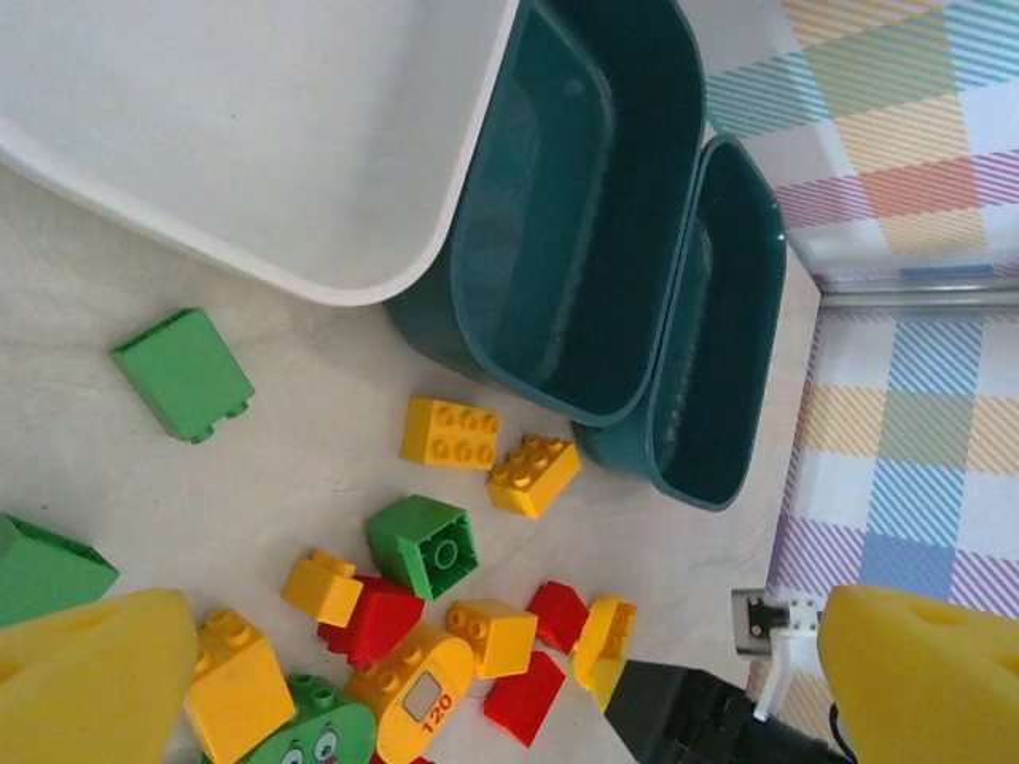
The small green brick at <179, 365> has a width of 3.3 cm.
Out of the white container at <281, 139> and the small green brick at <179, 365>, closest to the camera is the small green brick.
